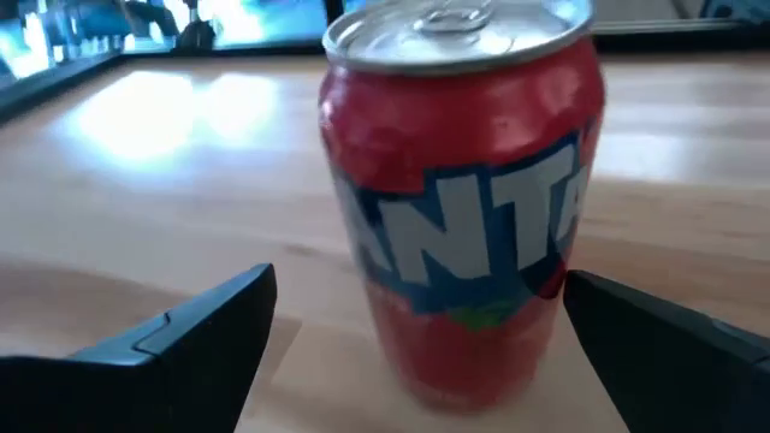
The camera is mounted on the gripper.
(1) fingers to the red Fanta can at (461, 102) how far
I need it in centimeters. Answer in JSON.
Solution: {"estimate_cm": 5.4}
